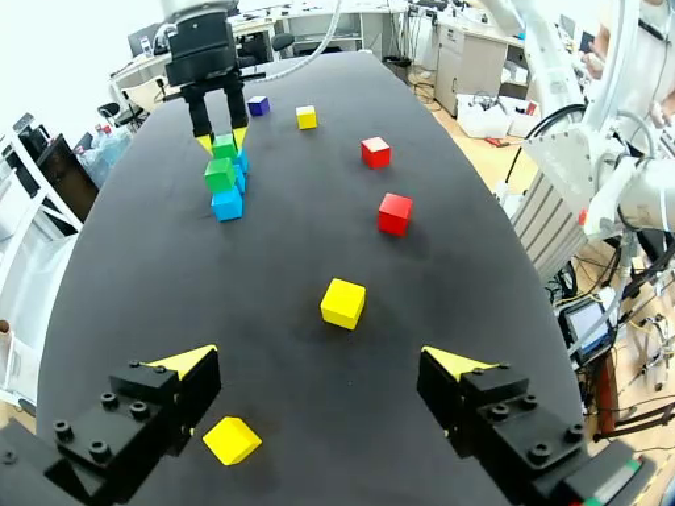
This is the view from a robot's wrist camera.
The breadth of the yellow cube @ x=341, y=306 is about 3.2 cm.
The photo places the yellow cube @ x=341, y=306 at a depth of 22.7 cm.
